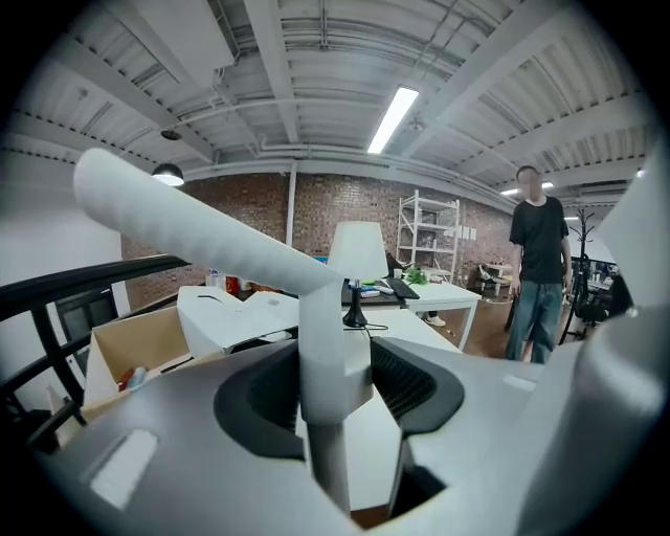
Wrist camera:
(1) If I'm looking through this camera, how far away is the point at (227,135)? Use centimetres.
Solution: around 210.0 centimetres
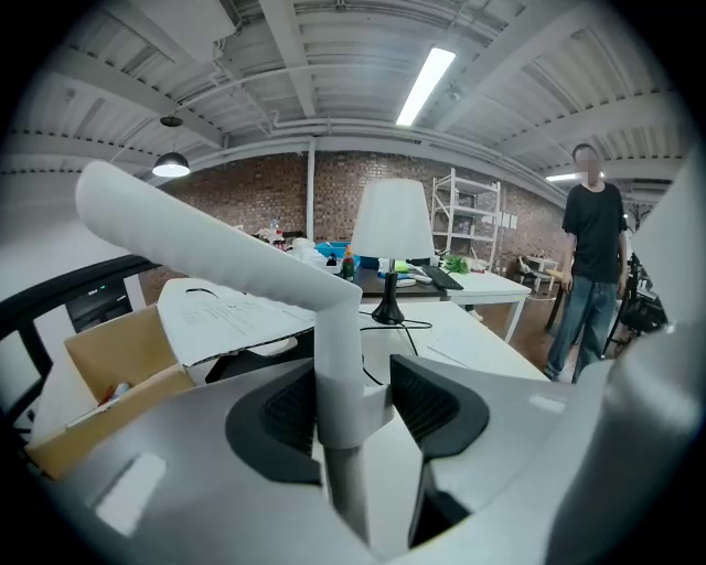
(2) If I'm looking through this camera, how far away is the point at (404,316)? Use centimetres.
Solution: around 47.7 centimetres
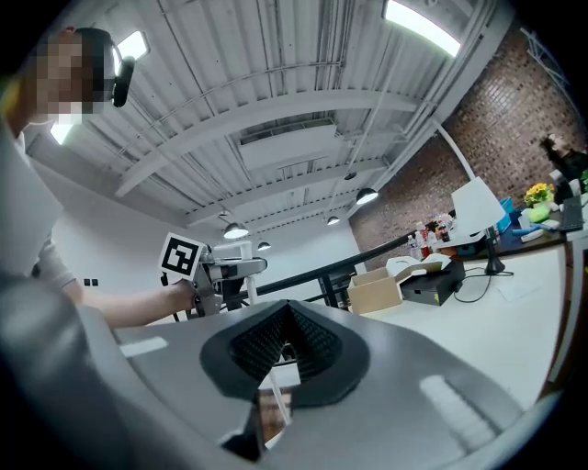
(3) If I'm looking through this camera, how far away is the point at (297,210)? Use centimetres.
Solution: around 509.5 centimetres
